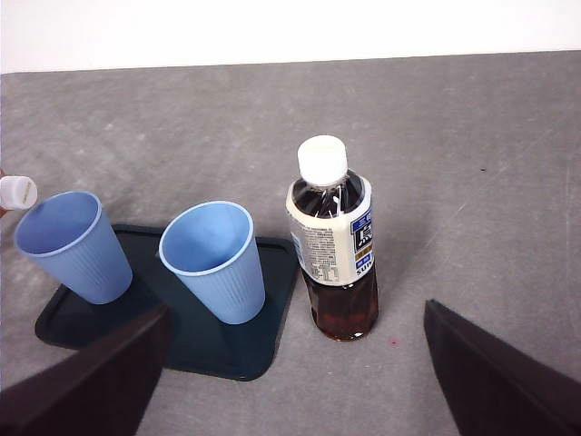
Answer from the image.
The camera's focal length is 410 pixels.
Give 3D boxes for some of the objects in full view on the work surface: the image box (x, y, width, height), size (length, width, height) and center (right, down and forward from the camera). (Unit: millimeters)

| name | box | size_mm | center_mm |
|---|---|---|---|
| brown bottle | [287, 135, 91, 206] | [57, 43, 206] | [36, 34, 320] |

